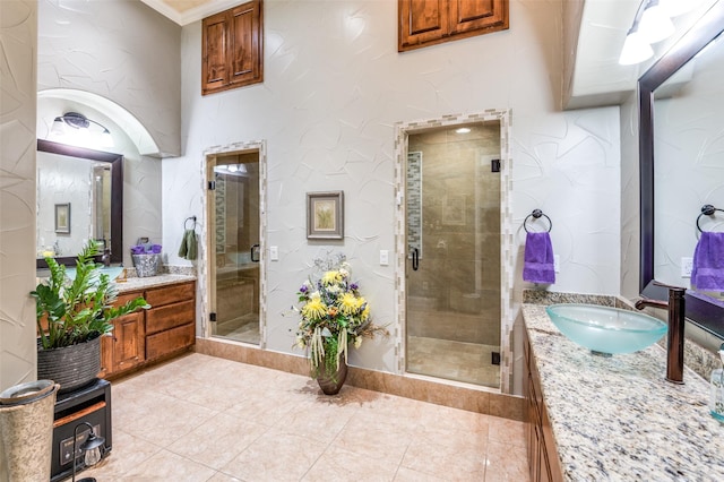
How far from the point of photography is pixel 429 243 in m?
3.85

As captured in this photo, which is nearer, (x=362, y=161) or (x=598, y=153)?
(x=598, y=153)

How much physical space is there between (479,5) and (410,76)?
0.69m

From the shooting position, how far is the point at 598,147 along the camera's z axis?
213cm

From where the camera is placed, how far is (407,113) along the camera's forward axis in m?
2.62

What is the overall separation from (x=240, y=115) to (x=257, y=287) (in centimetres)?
194

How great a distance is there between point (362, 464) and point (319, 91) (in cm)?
302

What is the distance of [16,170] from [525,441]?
333 cm

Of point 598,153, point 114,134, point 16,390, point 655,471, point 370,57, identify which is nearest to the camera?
point 655,471

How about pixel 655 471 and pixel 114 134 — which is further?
pixel 114 134

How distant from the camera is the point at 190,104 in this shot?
364cm

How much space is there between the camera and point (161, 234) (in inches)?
149

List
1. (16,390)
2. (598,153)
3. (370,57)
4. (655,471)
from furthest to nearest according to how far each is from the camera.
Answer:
(370,57) → (598,153) → (16,390) → (655,471)

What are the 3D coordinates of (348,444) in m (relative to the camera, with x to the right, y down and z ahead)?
(-0.09, 1.35, 2.07)

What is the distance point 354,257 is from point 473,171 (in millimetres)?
1835

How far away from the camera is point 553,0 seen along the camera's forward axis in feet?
7.29

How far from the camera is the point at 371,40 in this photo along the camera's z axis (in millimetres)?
2744

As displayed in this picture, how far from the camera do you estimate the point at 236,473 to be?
1.82 metres

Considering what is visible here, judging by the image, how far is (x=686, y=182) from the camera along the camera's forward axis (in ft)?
4.43

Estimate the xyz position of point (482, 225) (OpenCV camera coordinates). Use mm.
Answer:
(1398, -177, 3604)

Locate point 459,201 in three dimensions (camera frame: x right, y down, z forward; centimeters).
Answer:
(117, -47, 371)

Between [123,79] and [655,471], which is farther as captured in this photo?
[123,79]

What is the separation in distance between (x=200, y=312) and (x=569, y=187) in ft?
12.5
